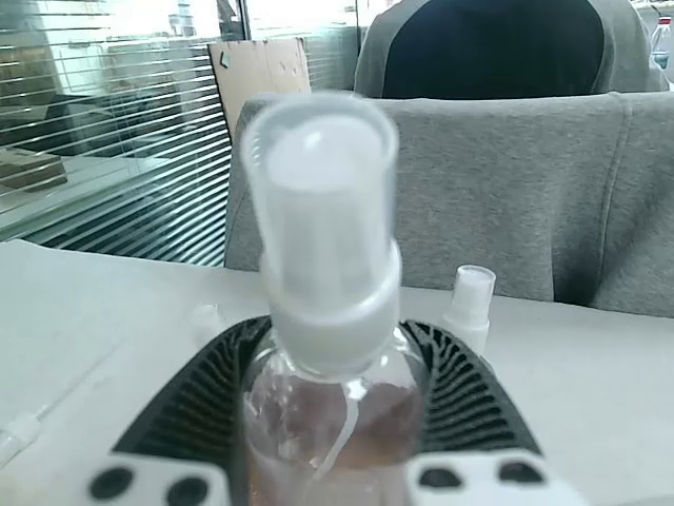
From the lens, the spot at pixel (621, 423) is about 35.6 cm away.
Relative to the camera, the spot at pixel (58, 433) sits at a depth of 38.0 cm.
The spot at pixel (297, 416) is at a depth of 10.7 cm.
